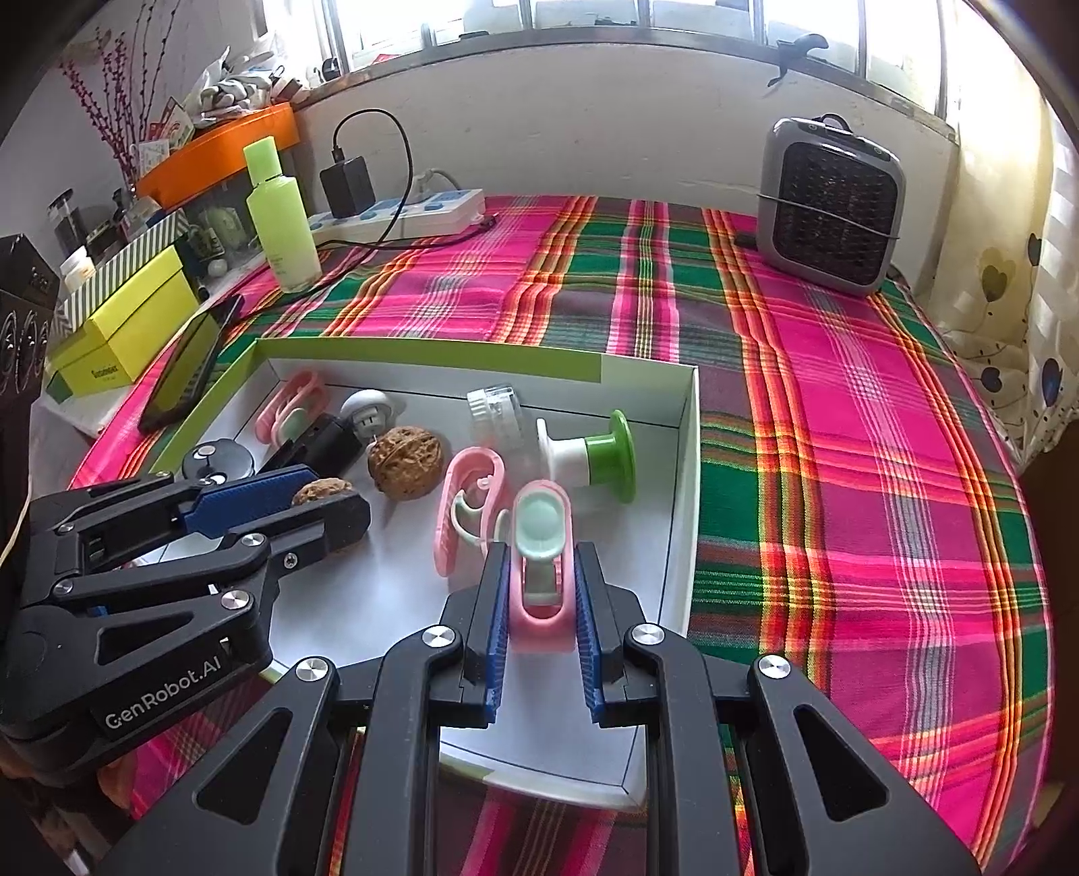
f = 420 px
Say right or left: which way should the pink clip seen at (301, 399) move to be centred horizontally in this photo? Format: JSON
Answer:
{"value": "right"}
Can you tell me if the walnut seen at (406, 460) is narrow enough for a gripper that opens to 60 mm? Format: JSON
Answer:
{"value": true}
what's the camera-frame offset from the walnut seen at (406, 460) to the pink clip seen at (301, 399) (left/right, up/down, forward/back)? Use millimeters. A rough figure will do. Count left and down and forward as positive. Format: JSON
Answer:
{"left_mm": 72, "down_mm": -30, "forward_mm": 39}
